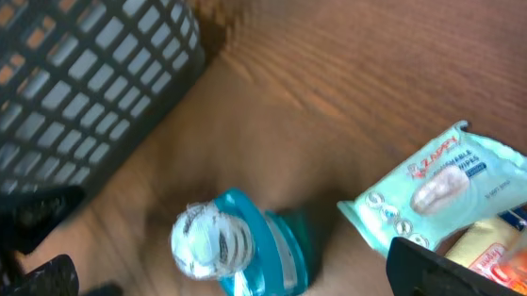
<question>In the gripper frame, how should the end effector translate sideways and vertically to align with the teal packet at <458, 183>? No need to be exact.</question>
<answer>Move 17 cm right and 4 cm down.</answer>
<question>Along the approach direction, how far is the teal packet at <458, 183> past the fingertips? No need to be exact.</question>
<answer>Estimated 13 cm.</answer>
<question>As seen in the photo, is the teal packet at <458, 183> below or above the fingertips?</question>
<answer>The teal packet at <458, 183> appears above the fingertips in the photo.</answer>
